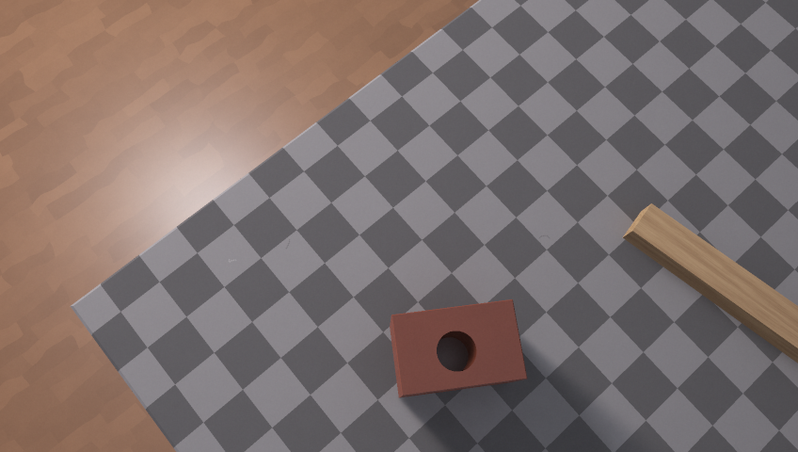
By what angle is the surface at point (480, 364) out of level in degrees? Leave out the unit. 1
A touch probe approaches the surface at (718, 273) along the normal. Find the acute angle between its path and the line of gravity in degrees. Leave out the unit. 0
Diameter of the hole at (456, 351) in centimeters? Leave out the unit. 2.1
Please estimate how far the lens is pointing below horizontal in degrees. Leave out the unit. 74
